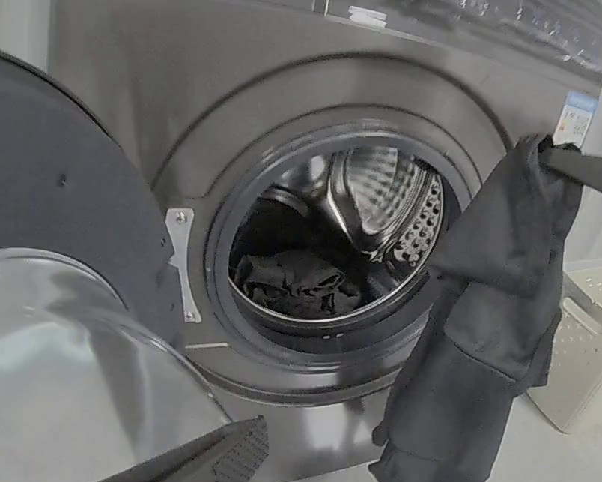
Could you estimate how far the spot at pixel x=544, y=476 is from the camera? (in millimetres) about 630 mm
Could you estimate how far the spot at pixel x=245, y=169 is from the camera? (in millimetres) about 368 mm
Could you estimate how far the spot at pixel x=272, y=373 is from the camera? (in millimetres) about 501 mm
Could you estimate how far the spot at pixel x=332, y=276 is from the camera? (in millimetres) about 643 mm
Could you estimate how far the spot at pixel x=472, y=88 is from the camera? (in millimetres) about 352 mm
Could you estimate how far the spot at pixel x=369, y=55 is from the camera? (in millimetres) about 326 mm
